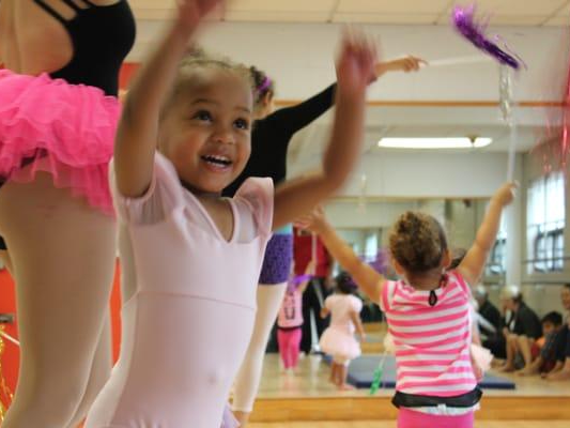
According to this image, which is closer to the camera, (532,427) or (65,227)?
(65,227)

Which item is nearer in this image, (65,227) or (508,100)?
(65,227)

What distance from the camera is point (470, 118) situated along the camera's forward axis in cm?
512

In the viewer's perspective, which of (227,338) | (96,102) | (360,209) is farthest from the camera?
(360,209)

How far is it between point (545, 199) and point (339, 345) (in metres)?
1.82

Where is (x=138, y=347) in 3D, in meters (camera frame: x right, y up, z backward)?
(-0.19, -0.17, -0.98)

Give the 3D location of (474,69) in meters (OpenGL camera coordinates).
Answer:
(1.19, 0.91, -4.87)

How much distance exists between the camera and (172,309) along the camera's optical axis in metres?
0.98

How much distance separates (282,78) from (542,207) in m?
2.27

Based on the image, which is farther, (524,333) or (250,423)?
(524,333)

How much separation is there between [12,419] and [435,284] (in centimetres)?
125

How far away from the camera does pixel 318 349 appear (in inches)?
211

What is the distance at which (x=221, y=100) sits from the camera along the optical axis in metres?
1.03

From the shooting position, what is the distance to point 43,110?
120 cm

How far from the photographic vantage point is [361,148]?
1089 mm

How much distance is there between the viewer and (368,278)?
2.10 meters

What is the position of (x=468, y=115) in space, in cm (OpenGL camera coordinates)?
(121, 65, -509)

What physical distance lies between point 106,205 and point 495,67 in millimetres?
4172

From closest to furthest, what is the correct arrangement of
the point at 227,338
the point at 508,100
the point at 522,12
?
the point at 227,338, the point at 508,100, the point at 522,12

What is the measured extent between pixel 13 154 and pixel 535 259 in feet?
17.3

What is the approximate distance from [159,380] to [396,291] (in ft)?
3.89

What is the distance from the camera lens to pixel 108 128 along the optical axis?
1.22 metres

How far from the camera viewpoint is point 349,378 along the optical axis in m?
5.13
